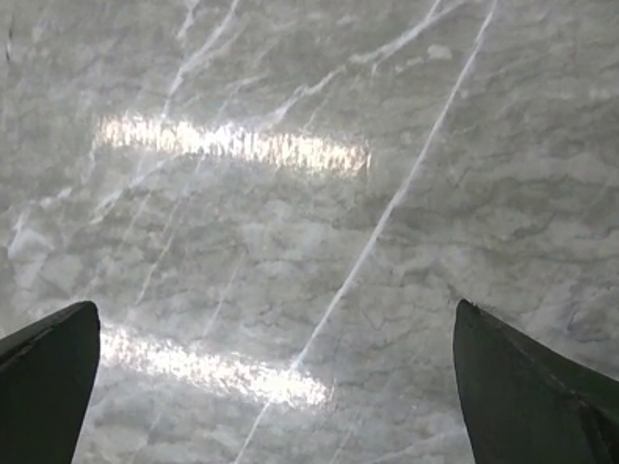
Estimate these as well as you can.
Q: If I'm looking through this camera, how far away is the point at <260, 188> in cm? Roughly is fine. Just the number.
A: 25
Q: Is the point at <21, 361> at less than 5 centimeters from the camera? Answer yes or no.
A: no
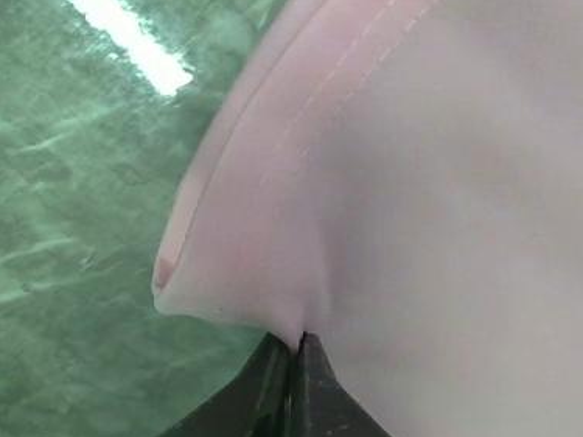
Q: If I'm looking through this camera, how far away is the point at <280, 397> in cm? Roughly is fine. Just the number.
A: 10
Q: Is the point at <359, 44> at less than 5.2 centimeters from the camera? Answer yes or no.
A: no
